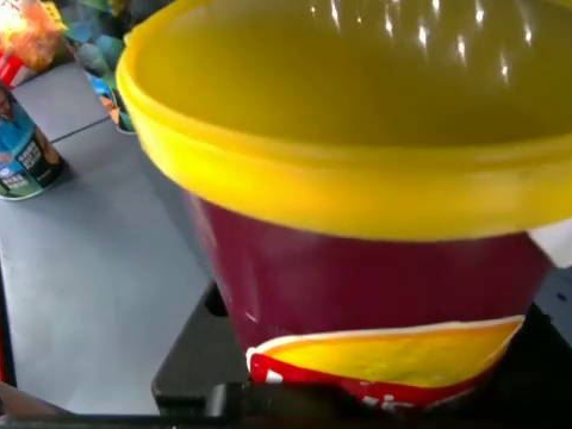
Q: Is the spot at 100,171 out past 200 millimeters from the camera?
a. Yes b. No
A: a
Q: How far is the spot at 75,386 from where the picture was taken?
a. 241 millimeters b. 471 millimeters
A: a
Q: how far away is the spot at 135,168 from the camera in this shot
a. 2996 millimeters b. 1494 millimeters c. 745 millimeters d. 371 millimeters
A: d
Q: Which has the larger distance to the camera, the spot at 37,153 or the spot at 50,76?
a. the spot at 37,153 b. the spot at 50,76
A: b
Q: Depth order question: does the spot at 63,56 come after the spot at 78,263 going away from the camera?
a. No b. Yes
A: b
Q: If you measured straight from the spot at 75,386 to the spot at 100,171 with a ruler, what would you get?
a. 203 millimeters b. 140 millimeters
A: a
